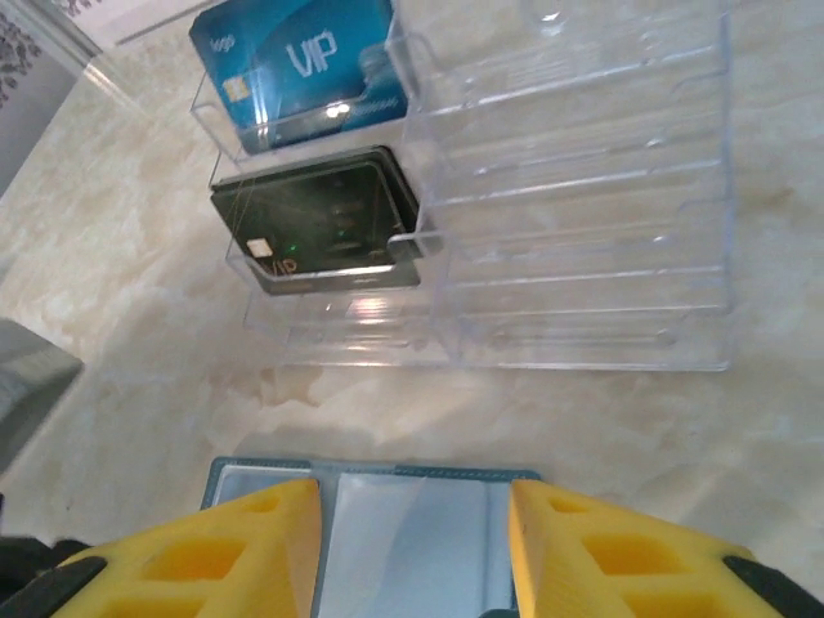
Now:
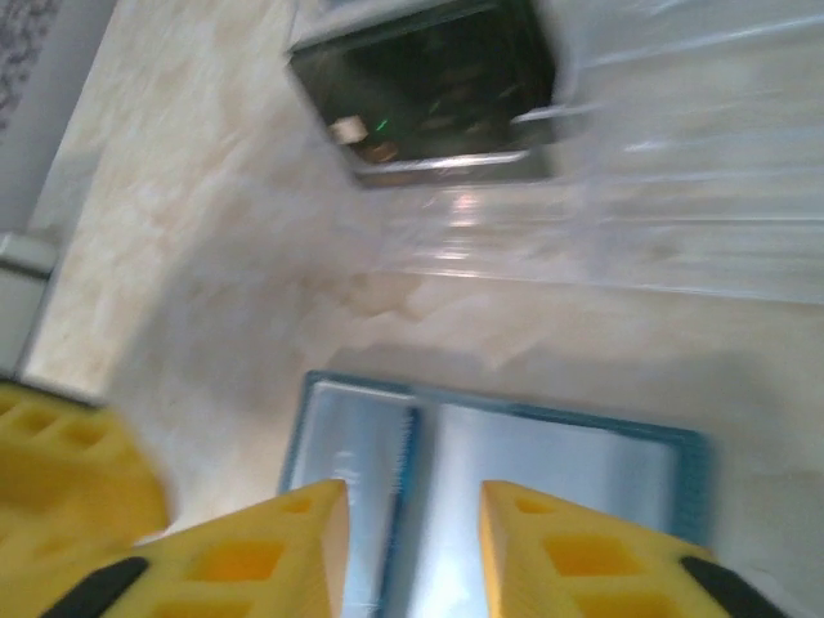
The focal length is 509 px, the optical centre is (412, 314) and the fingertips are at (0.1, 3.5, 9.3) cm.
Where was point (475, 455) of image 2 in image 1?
[368, 515]
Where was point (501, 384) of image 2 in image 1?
[388, 452]
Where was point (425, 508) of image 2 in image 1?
[325, 570]
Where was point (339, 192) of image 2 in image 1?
[249, 300]
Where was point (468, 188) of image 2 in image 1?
[356, 295]
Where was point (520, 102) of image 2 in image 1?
[393, 228]
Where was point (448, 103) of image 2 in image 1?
[338, 228]
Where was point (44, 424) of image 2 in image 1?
out of view
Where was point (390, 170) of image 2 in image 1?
[293, 279]
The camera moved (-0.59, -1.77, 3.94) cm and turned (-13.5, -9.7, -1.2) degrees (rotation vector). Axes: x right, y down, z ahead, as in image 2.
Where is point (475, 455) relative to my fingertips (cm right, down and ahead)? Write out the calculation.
Match in image 1: (368, 515)
Lens distortion: small
Without the rotation = (368, 515) rotated by (13.5, 9.7, 1.2) degrees = (452, 386)
Disparity in y = 386 − 455 = -69 px
Pixels from centre = 386 − 314 = 72 px
Depth = (focal length × move down − pixels from centre × move ahead) / disparity = (509 × (-1.77) − 72 × 3.94) / (-69) = (-900.93 − 283.68) / (-69) = -1184.61 / (-69) = 17.2 cm
Right of the camera = (x − centre x) × depth / focal length = (475 − 412) × 17.2 / 509 = 2.1 cm
Down from the camera = (y − centre y) × depth / focal length = (455 − 314) × 17.2 / 509 = 4.8 cm
Offset = (right, down, depth) − fingertips = (2.1, 4.8, 17.2) − (0.1, 3.5, 9.3) = (2.0, 1.3, 7.9) cm
Between the fingers? no
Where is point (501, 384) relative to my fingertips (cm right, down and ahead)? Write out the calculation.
Match in image 1: (388, 452)
Lens distortion: small
Without the rotation = (388, 452) rotated by (13.5, 9.7, 1.2) degrees = (473, 329)
Disparity in y = 329 − 384 = -55 px
Pixels from centre = 329 − 314 = 15 px
Depth = (focal length × move down − pixels from centre × move ahead) / disparity = (509 × (-1.77) − 15 × 3.94) / (-55) = (-900.93 − 59.1) / (-55) = -960.03 / (-55) = 17.5 cm
Right of the camera = (x − centre x) × depth / focal length = (501 − 412) × 17.5 / 509 = 3.1 cm
Down from the camera = (y − centre y) × depth / focal length = (384 − 314) × 17.5 / 509 = 2.4 cm
Offset = (right, down, depth) − fingertips = (3.1, 2.4, 17.5) − (0.1, 3.5, 9.3) = (3.0, -1.1, 8.2) cm
Between the fingers? no
